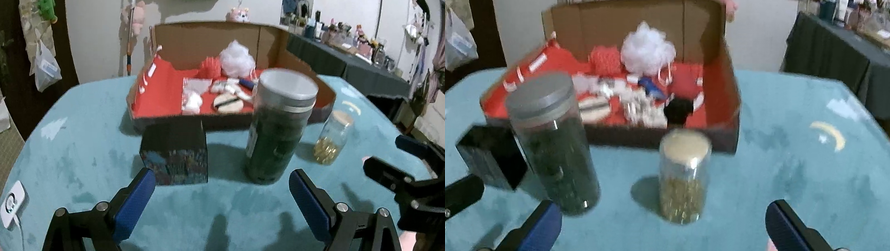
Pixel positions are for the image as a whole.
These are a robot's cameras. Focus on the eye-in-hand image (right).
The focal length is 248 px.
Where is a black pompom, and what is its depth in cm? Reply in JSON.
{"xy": [678, 109], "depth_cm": 31.0}
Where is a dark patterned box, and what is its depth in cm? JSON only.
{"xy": [494, 157], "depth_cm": 21.0}
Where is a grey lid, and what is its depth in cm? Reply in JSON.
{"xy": [540, 95], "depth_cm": 15.8}
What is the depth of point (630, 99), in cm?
33.0
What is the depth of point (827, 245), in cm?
6.6
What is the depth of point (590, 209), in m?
0.231
